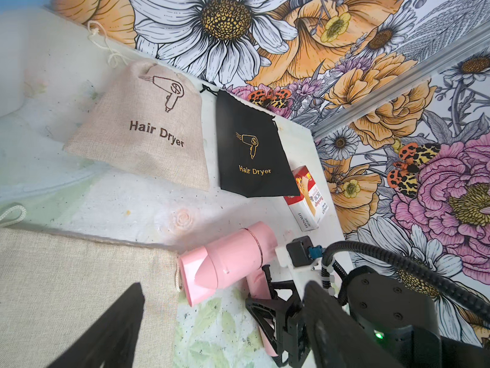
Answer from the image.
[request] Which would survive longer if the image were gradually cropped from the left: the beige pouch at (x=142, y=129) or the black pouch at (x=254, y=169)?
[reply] The black pouch
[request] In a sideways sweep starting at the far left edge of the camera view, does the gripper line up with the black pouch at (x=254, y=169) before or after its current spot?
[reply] After
